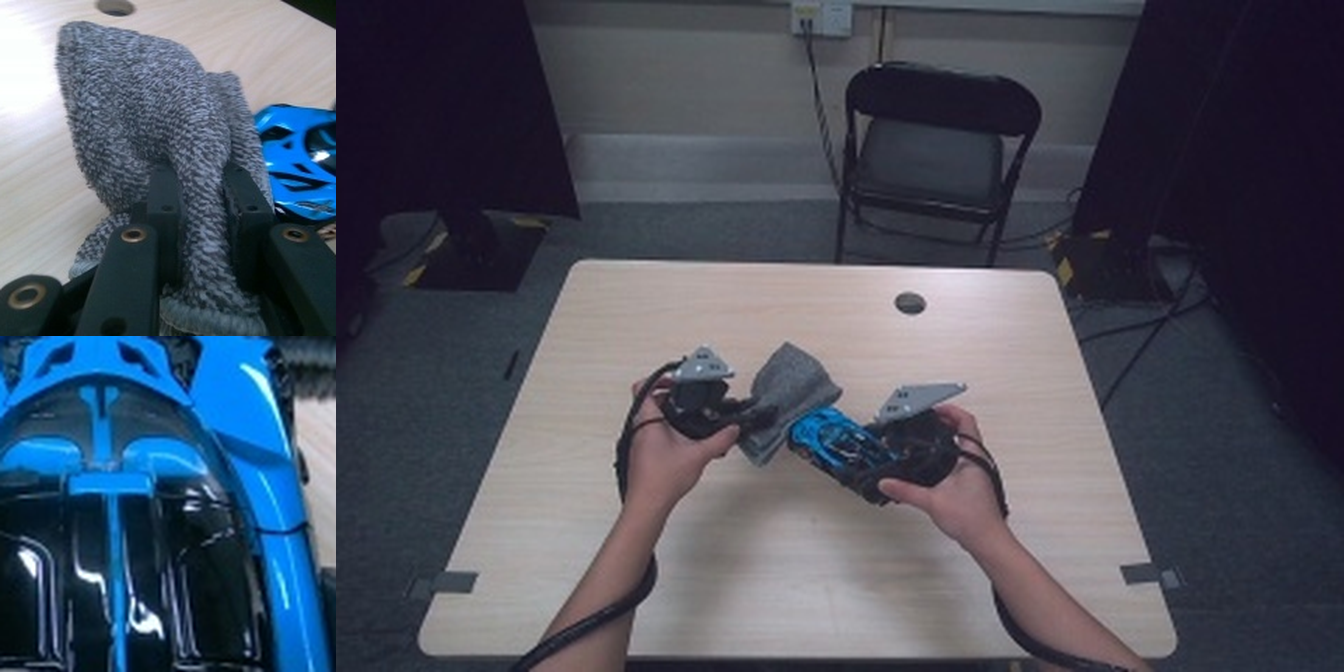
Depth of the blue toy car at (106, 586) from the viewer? 3.0 in
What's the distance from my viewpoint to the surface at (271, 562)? 3.4 in
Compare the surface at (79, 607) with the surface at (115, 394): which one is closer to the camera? The surface at (79, 607)
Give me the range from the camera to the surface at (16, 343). 4.1 in
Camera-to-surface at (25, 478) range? 3.4 in
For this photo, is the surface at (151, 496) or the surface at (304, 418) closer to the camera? The surface at (151, 496)
